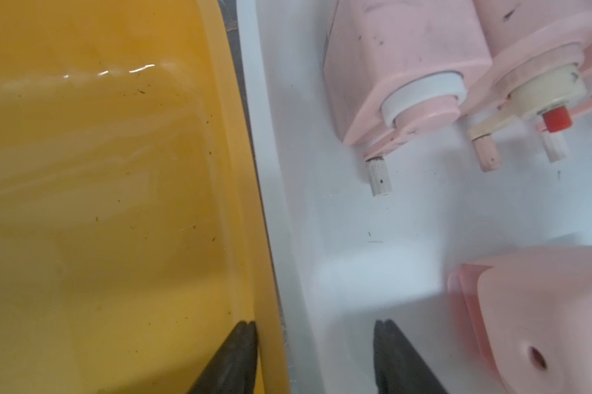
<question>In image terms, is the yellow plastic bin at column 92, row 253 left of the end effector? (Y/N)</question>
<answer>Y.</answer>
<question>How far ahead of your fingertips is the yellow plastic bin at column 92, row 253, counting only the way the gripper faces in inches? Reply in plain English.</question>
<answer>The fingertips would come level with the yellow plastic bin at column 92, row 253 after a forward move of 2.1in.</answer>
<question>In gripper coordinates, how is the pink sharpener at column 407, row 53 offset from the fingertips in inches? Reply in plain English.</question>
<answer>In the tool frame, the pink sharpener at column 407, row 53 is offset from the fingertips by 1.4in to the right, 3.1in up and 2.1in forward.</answer>
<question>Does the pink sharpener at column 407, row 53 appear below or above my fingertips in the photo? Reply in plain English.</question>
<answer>In the photo, the pink sharpener at column 407, row 53 is above the fingertips.</answer>
